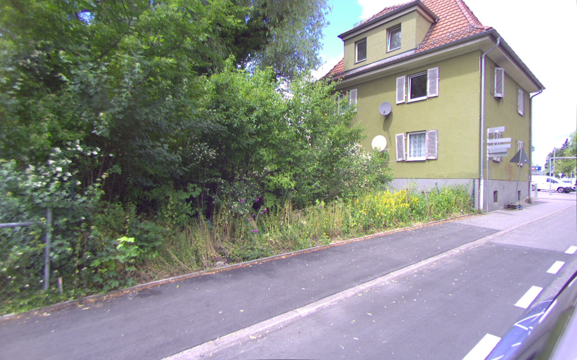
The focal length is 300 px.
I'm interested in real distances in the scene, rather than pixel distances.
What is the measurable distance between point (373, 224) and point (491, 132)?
29.0 ft

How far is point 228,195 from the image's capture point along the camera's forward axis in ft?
20.5

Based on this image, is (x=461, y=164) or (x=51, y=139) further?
(x=461, y=164)

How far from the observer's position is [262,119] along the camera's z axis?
21.1 ft

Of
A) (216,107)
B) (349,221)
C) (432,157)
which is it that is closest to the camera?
(216,107)

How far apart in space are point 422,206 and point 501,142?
24.2 feet

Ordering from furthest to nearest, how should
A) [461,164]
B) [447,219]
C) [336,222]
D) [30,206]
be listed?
[461,164] → [447,219] → [336,222] → [30,206]

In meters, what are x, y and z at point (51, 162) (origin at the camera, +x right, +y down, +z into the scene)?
(-2.65, -0.16, 3.40)

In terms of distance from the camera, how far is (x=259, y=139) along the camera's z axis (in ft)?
21.7

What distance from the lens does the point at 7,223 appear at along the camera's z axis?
3144 millimetres

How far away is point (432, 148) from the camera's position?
13.5 m

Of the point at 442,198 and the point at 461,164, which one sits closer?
the point at 442,198

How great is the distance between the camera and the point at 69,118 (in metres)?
3.67

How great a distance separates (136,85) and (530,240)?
8.87 m

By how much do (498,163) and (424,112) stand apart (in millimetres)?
3947

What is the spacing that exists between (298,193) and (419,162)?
897 cm

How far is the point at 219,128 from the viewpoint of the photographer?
577 centimetres

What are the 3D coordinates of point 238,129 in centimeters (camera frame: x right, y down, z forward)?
(-104, -103, 676)

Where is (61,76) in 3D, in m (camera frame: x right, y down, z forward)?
(-2.97, -1.28, 3.97)

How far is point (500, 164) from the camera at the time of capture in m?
13.8

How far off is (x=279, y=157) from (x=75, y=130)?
4.26m

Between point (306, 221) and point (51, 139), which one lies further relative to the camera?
point (306, 221)

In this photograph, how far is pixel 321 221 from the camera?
6.59 metres
